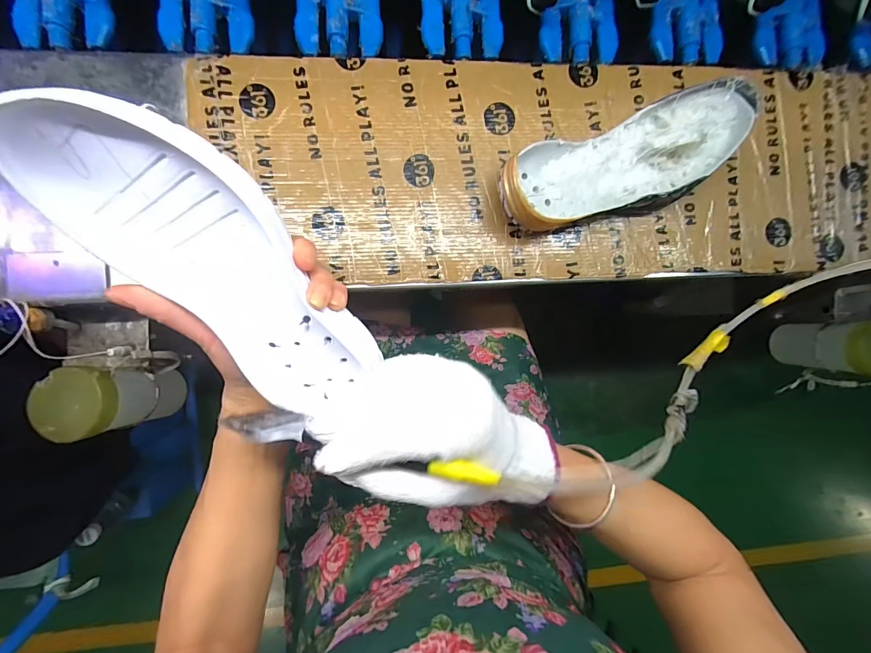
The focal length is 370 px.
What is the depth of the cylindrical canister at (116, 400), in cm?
41.5
